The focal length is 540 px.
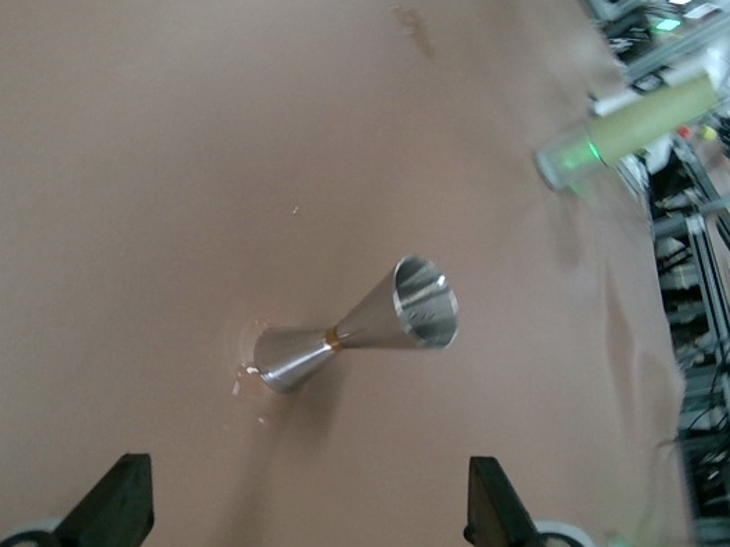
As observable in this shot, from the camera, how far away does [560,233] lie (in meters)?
0.78

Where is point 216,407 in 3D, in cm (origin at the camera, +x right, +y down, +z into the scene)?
(-8.1, 7.3, 28.9)

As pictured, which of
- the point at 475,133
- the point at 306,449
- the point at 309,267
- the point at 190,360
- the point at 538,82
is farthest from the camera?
the point at 538,82

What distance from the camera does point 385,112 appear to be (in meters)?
0.53

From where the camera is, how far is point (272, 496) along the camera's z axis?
29.6 centimetres

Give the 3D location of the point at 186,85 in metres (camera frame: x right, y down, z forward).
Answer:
(-0.119, -0.125, 0.349)

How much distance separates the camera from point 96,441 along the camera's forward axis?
0.24 meters

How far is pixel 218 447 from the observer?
0.28 metres

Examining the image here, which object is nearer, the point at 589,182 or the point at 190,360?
the point at 190,360

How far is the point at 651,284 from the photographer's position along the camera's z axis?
1.05 m

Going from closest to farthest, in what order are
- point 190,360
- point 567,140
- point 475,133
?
point 190,360 → point 475,133 → point 567,140

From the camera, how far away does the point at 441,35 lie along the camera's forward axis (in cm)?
70.4

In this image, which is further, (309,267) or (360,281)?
(360,281)

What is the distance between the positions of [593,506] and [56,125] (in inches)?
23.21

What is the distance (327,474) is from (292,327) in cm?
9.3

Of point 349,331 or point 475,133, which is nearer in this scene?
point 349,331

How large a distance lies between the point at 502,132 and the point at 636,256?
0.48 m

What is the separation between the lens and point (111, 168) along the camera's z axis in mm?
289

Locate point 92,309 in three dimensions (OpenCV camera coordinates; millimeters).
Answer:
(-134, 18, 257)

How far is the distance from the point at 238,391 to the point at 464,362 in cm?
24.1

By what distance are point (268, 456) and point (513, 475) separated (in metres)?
0.26

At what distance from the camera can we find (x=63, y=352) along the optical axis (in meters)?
0.24
